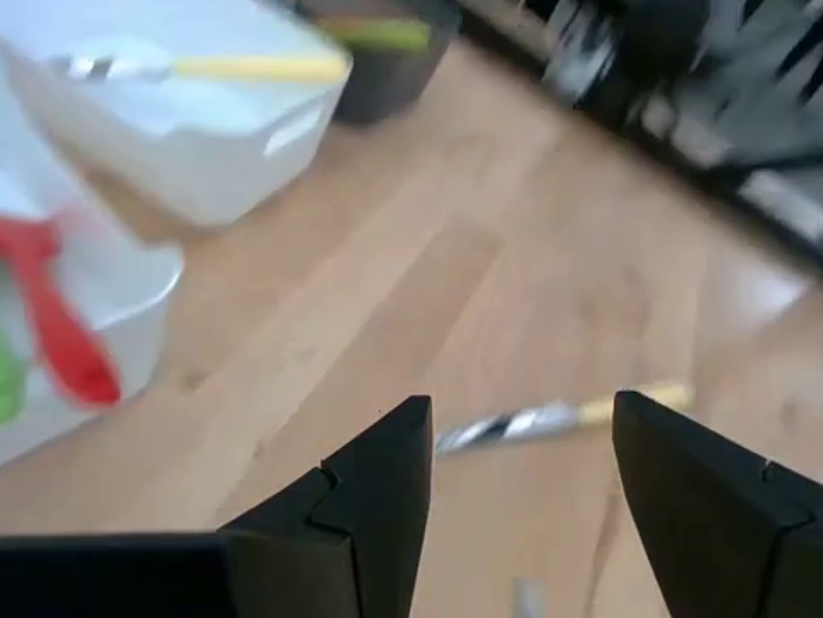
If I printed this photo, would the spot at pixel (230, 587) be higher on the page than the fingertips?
no
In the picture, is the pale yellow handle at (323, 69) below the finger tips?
no
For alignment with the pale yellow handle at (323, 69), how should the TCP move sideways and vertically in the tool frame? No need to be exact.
left 11 centimeters and up 8 centimeters
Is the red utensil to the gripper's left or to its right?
left
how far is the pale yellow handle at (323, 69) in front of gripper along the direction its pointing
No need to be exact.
about 31 centimeters
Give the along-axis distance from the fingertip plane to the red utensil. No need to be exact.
about 14 centimeters
